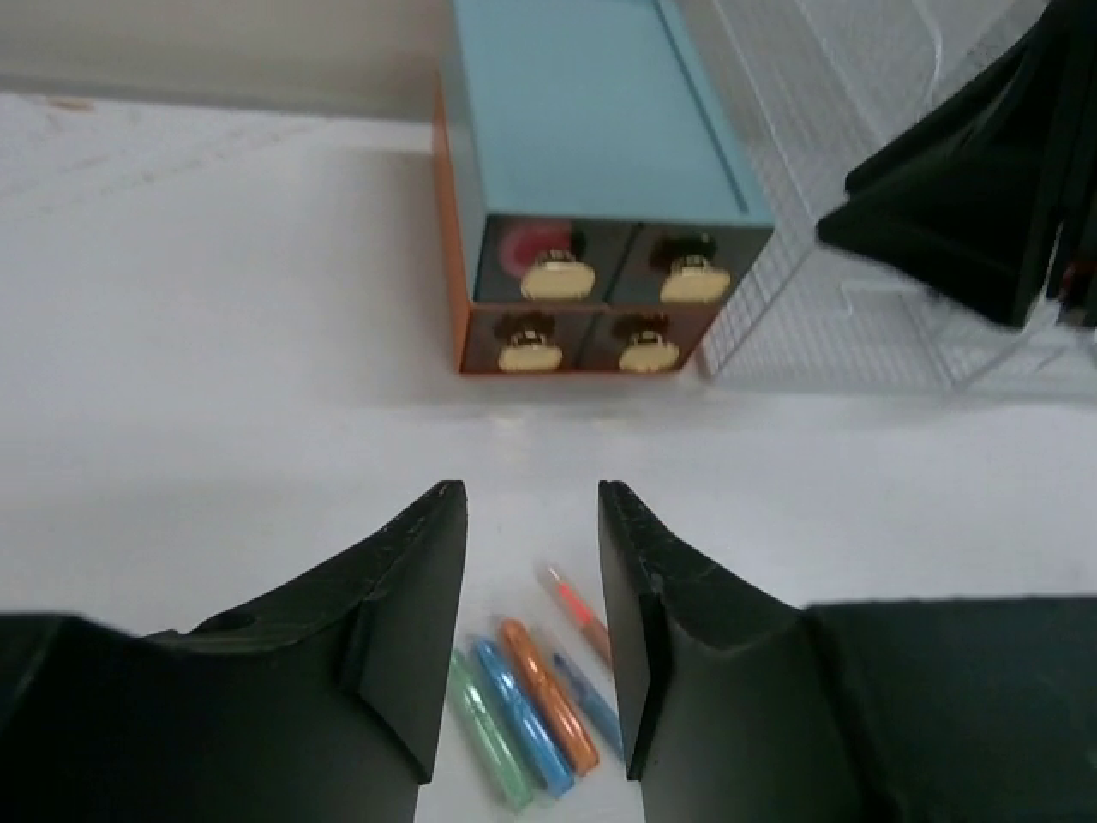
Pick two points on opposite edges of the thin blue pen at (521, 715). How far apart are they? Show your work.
Physical span ≈ 8.4 cm
Edge pixels: (475, 639), (567, 792)
Span in the image = sqrt((567 - 475)^2 + (792 - 639)^2) = 179 px
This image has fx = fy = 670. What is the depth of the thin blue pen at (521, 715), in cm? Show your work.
Depth = focal length * physical span / span in the image = 670 * 8.4 / 179 = 31.4 cm
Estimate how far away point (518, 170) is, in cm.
34.4
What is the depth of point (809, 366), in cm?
52.1
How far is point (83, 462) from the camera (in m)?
0.365
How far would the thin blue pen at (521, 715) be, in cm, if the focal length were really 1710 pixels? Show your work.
Depth = focal length * physical span / span in the image = 1710 * 8.4 / 179 = 80.2 cm
